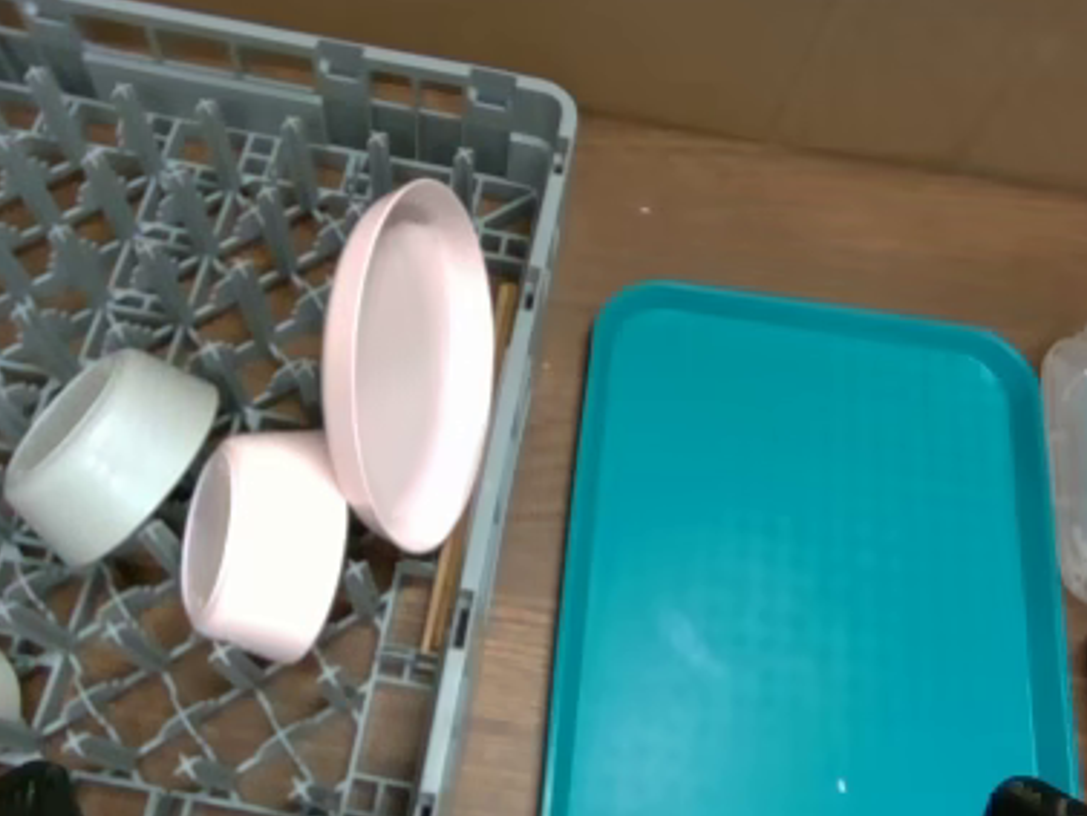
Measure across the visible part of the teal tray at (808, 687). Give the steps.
Real size ≈ 30.5 cm
Edges: (559, 613), (1067, 669)
Apparent size = √((1067 - 559)² + (669 - 613)²) = 511 px
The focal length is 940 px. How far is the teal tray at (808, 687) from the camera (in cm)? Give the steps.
Distance from the camera = focal length × real size / apparent size = 940 × 30.5 / 511 = 56.1 cm
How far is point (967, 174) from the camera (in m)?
0.708
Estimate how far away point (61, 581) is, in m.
0.522
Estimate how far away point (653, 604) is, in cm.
55.9
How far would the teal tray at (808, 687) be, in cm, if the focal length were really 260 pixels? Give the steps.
Distance from the camera = focal length × real size / apparent size = 260 × 30.5 / 511 = 15.5 cm
